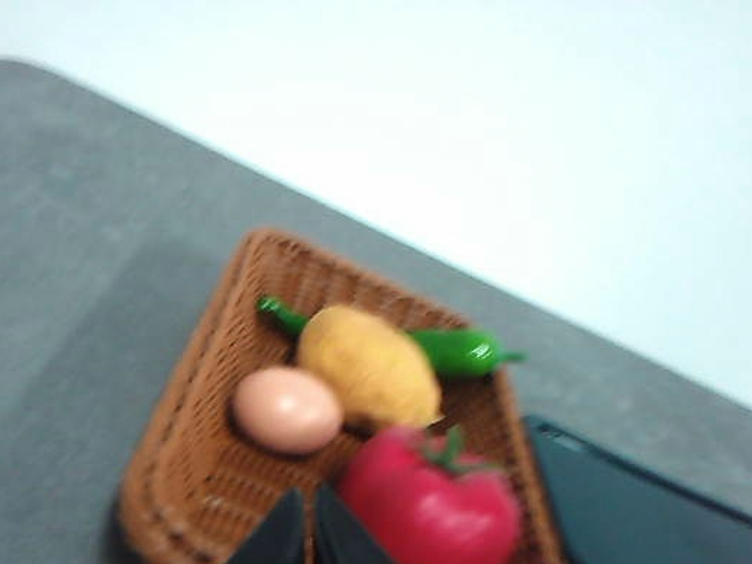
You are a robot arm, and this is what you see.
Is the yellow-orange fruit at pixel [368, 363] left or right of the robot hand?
My answer: right.

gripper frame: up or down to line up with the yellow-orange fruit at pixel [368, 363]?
It's down.

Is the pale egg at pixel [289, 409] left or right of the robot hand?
My answer: left.

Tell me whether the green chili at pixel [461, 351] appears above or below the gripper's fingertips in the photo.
In the photo, the green chili at pixel [461, 351] is above the gripper's fingertips.

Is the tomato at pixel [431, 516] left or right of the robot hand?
My answer: right.

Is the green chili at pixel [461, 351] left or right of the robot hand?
My answer: right.

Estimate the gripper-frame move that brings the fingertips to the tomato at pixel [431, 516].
The hand-frame displacement from the fingertips to the tomato at pixel [431, 516] is 5 cm to the right, 9 cm down and 12 cm forward.

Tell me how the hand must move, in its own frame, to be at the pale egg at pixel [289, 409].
The fingertips will meet the pale egg at pixel [289, 409] after a gripper-frame move of 1 cm to the left, 7 cm down and 19 cm forward.

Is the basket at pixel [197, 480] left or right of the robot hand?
My answer: left.

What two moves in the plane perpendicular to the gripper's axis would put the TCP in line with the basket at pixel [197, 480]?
The in-plane displacement from the gripper axis to the basket at pixel [197, 480] amounts to 5 cm to the left and 9 cm down.

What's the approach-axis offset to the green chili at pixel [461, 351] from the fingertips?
Roughly 29 cm.

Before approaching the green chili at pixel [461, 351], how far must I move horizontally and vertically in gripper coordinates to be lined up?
You'd move 10 cm to the right and 8 cm down.

